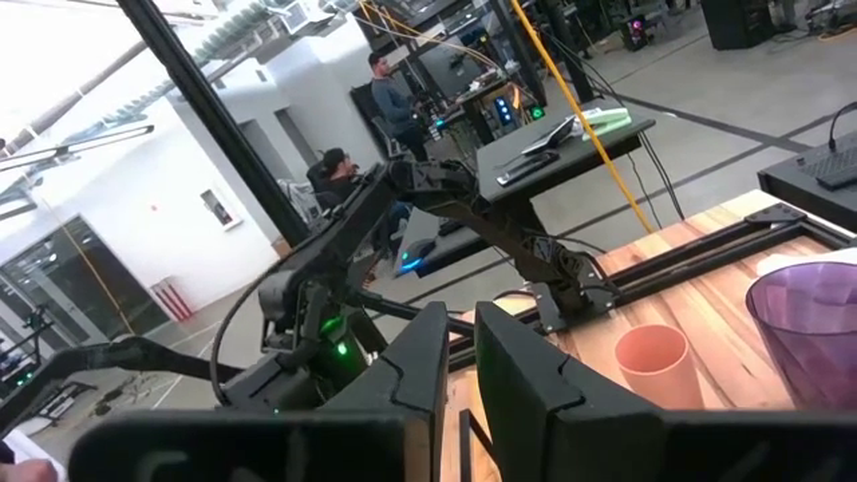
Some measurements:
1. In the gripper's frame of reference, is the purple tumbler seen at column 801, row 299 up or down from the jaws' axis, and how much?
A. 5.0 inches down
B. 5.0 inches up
A.
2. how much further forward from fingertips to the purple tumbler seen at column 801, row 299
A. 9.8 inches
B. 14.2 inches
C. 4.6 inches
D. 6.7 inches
A.
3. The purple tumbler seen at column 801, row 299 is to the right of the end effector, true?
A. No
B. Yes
B.
